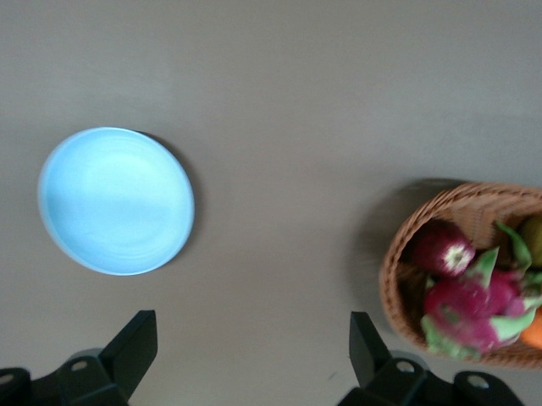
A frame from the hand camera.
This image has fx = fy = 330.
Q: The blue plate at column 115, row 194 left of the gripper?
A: yes
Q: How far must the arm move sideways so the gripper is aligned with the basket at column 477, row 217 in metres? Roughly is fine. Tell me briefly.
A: 0.30 m to the right.
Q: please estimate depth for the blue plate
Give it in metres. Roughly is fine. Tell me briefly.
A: 0.45 m.
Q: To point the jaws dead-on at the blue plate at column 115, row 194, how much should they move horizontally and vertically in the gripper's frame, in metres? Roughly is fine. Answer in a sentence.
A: It's 0.21 m to the left and 0.05 m up in the gripper's frame.
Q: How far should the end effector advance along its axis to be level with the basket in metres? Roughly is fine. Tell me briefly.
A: 0.30 m or so.
